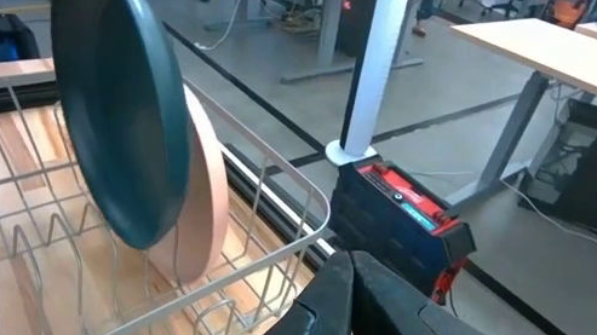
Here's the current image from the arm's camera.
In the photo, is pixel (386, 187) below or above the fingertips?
Above.
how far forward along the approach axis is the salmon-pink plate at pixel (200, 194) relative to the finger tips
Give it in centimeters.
18.5 centimeters.
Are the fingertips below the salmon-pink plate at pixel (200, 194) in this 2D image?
Yes.
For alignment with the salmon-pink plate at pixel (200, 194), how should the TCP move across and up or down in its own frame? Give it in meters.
Left: 0.104 meters / down: 0.043 meters.
